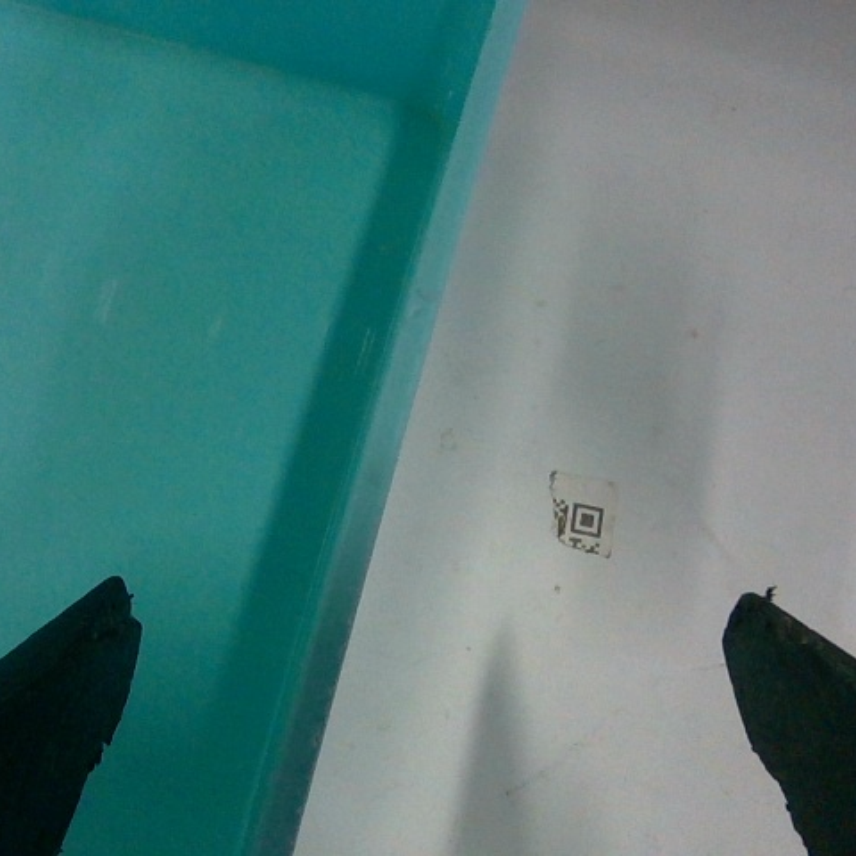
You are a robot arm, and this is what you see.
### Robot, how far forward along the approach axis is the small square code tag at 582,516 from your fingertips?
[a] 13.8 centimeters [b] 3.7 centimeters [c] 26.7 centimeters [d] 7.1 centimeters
[d]

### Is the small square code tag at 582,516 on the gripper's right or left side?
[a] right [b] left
[a]

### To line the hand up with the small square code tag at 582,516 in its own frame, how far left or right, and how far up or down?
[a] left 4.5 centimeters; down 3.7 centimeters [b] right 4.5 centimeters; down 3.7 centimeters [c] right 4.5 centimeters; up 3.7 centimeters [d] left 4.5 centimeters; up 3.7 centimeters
[b]

